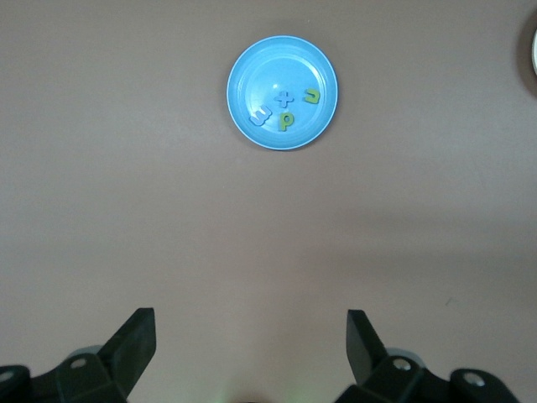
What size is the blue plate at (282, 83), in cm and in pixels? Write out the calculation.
Real span ≈ 19.8 cm
Edge pixels: (282, 36), (282, 149)
Span in pixels = 149 - 36 = 113 px
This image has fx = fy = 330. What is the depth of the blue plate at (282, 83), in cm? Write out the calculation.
Distance from the camera = focal length × real span / span in pixels = 330 × 19.8 / 113 = 57.8 cm
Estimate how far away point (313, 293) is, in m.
0.650
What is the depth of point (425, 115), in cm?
60.0
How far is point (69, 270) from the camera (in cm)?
66.7
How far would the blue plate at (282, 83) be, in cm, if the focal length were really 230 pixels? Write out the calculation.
Distance from the camera = focal length × real span / span in pixels = 230 × 19.8 / 113 = 40.3 cm
